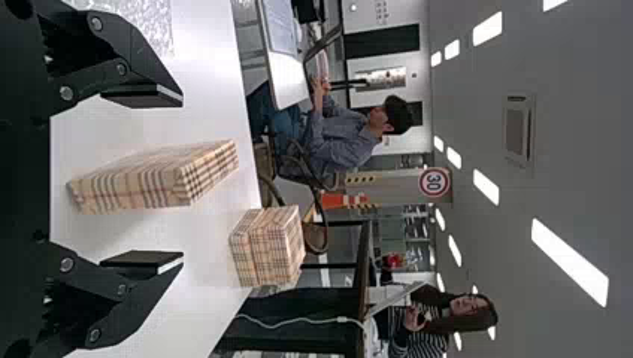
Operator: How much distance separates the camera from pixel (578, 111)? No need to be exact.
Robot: 2.6 meters.
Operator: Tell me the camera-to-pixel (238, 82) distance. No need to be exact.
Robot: 0.6 meters.
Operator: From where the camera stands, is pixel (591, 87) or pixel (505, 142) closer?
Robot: Pixel (591, 87).
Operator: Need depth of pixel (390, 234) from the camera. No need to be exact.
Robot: 8.7 meters.
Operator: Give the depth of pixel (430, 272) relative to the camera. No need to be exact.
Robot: 8.8 meters.
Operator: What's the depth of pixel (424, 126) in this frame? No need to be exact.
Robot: 7.9 meters.
